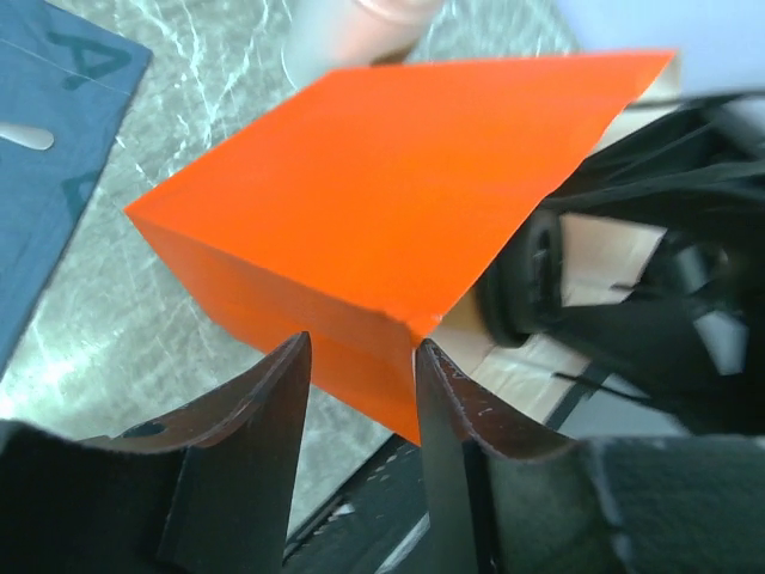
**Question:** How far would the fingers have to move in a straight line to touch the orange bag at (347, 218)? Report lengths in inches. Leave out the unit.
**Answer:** 2.6

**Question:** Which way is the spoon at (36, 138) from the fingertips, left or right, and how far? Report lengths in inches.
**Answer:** 10.1 left

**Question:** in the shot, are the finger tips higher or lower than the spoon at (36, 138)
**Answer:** lower

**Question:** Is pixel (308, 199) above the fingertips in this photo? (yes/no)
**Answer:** yes

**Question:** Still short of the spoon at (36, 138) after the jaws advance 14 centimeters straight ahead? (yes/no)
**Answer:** yes

